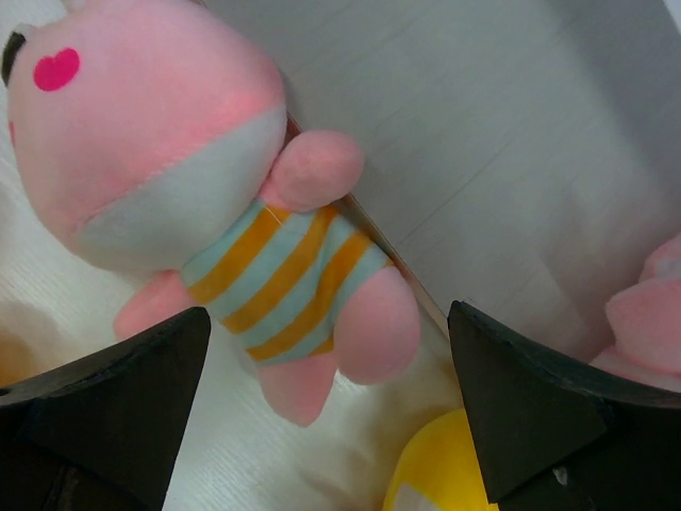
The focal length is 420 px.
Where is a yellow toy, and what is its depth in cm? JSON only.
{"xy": [438, 478], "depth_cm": 19.6}
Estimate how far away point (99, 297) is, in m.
0.206
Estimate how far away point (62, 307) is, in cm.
20.2
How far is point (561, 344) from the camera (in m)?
0.205
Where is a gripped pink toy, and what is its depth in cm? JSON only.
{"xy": [147, 112], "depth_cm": 12.6}
